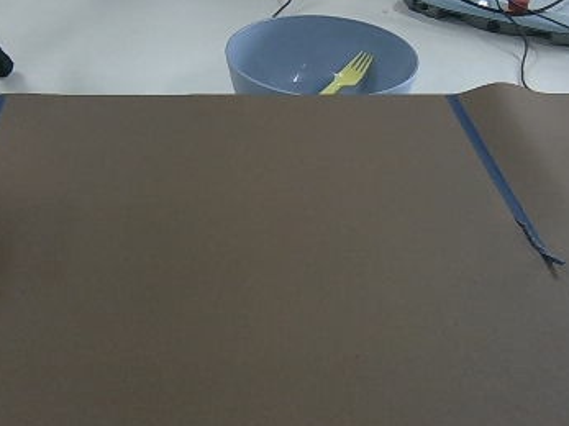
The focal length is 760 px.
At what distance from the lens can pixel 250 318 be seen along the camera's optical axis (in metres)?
0.453

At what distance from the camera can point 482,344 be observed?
1.457 feet

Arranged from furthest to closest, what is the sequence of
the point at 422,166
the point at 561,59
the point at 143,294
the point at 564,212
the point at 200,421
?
1. the point at 561,59
2. the point at 422,166
3. the point at 564,212
4. the point at 143,294
5. the point at 200,421

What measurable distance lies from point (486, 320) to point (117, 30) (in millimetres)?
728

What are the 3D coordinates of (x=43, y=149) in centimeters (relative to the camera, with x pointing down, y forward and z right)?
(-4.8, 59.0, -18.5)

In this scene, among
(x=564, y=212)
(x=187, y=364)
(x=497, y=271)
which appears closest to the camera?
(x=187, y=364)

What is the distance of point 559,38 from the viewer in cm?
103.4

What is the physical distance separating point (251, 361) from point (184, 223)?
13.4cm

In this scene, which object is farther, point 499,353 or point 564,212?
point 564,212

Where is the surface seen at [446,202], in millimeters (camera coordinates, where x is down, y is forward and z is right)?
(-8, 558, 119)

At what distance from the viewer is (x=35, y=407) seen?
1.298ft

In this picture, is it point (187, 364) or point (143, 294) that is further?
point (143, 294)

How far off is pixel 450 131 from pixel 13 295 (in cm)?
36.9

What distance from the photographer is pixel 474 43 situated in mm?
1037

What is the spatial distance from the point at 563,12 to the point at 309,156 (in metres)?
0.642

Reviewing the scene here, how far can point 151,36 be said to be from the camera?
100.8 cm

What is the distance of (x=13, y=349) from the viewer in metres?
0.426

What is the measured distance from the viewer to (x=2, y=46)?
0.965 metres

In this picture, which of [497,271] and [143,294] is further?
[497,271]

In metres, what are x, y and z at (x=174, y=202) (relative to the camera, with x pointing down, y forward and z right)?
(-0.008, 0.543, -0.078)

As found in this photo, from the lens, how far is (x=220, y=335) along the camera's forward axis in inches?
17.38

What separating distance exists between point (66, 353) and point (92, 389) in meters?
0.031
